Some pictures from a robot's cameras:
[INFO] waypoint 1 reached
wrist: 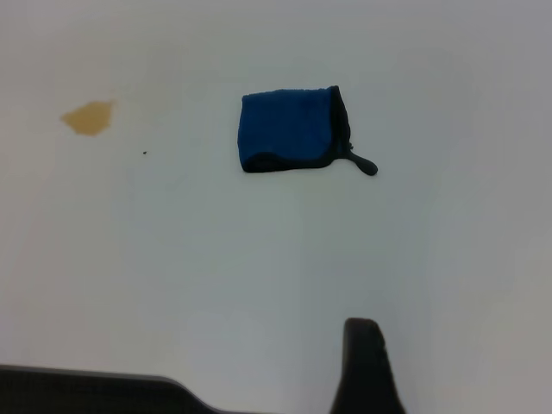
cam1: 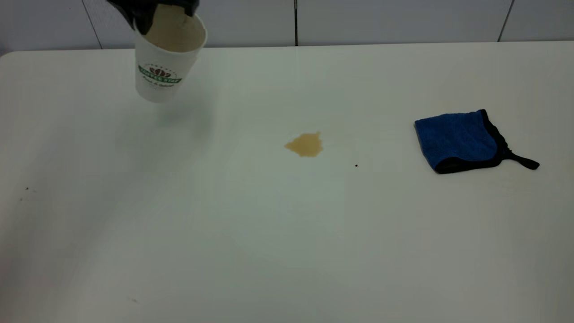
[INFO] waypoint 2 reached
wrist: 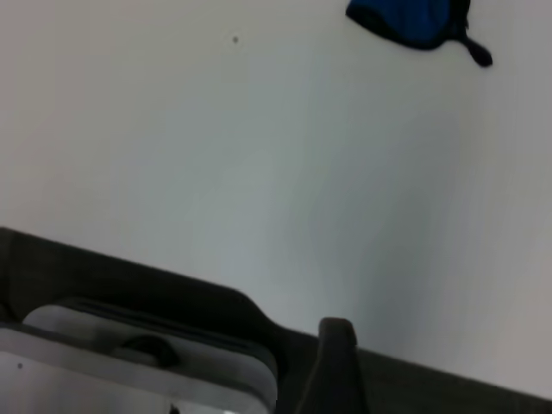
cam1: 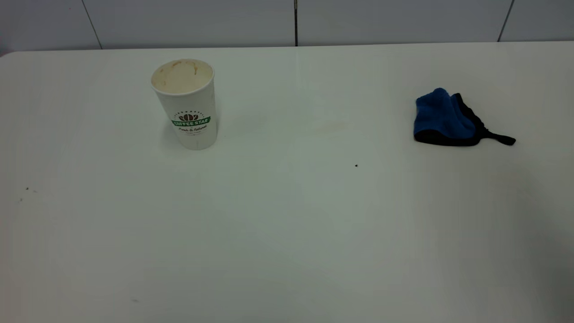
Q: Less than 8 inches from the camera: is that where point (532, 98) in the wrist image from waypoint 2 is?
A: No
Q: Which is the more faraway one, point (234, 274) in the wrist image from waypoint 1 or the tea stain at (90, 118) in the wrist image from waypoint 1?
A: The tea stain at (90, 118) in the wrist image from waypoint 1
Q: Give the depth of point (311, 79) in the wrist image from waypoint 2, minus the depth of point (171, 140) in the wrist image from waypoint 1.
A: -3.6 inches
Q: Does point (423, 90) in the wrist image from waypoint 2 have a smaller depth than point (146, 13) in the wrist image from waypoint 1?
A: Yes
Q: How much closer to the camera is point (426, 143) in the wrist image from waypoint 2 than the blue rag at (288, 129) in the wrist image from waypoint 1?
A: 3.1 inches
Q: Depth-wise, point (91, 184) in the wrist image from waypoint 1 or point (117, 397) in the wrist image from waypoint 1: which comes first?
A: Point (117, 397) in the wrist image from waypoint 1
